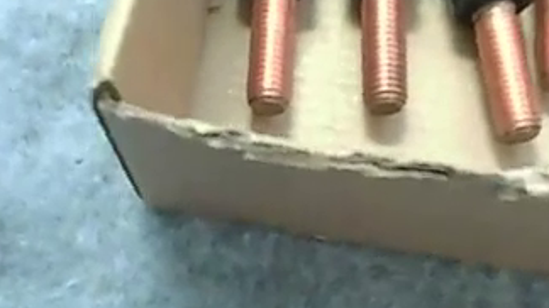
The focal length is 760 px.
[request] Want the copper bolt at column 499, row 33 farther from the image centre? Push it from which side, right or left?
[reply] left
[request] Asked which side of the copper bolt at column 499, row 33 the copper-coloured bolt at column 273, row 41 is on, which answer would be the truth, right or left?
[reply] left
